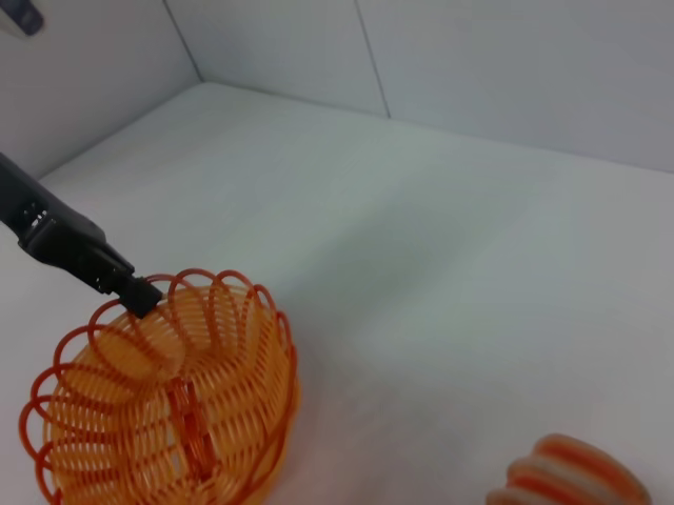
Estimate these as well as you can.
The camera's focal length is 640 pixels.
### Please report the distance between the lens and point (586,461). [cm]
25.8 cm

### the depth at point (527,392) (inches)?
13.1 in

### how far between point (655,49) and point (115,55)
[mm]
686 mm

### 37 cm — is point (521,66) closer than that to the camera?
Nope

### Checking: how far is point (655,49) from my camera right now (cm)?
38.4 cm

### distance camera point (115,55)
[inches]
33.3 in

